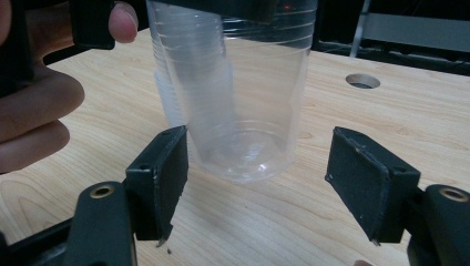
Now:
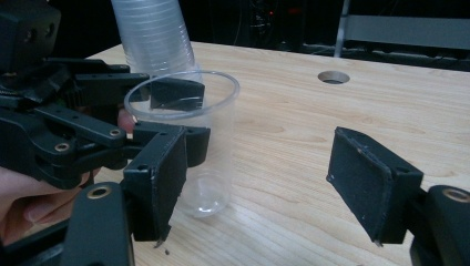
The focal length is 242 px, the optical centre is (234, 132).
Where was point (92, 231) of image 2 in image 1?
on the gripper
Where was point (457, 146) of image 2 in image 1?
out of view
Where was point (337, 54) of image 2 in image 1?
[353, 54]
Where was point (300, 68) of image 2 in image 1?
[326, 69]
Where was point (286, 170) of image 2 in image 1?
[317, 181]
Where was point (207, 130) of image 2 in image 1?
moved
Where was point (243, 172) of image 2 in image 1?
[270, 181]
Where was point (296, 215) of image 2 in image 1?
[330, 234]
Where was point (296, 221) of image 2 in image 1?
[331, 241]
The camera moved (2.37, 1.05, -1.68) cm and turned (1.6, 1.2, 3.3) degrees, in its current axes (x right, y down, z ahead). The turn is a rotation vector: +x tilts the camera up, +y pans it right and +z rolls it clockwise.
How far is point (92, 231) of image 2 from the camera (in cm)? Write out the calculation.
In image 1: it moves with the camera, so can't triangulate
Estimated depth ≈ 5.3 cm
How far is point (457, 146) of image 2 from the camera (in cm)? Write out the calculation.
In image 1: out of view, so can't triangulate
Estimated depth ≈ 25.1 cm
